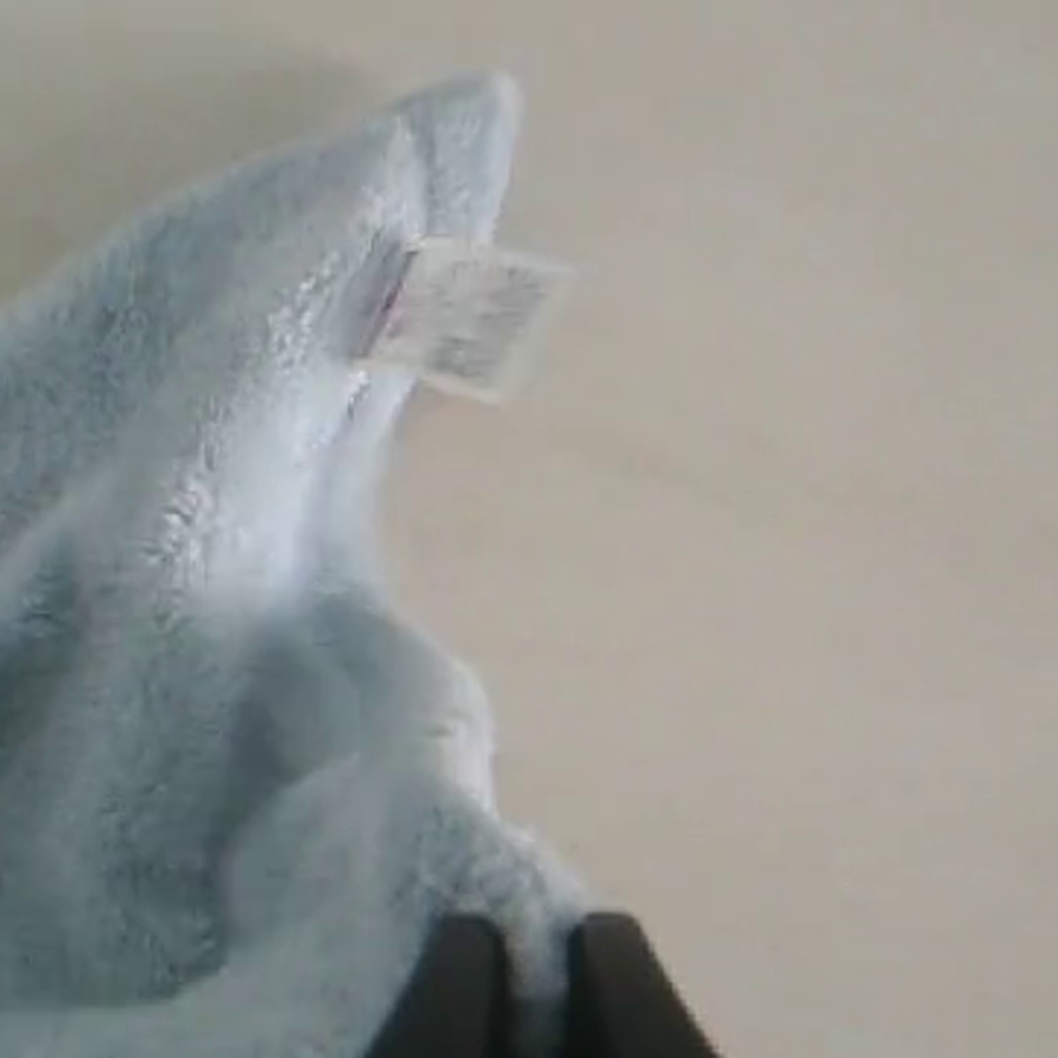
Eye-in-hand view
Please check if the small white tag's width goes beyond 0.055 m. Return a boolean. False
